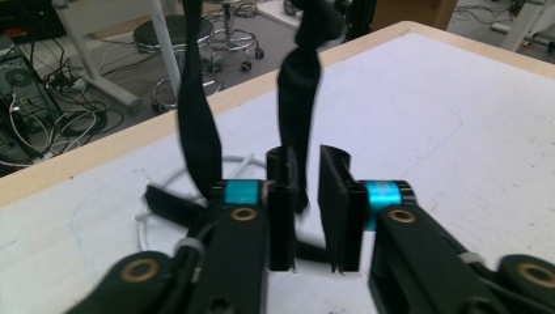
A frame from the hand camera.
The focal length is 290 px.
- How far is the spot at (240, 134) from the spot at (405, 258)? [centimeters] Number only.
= 28.2
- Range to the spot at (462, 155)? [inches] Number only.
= 11.9
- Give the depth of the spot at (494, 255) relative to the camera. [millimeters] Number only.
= 221
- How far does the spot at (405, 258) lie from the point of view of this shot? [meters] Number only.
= 0.054
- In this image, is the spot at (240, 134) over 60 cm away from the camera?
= no
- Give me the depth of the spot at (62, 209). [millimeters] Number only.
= 249
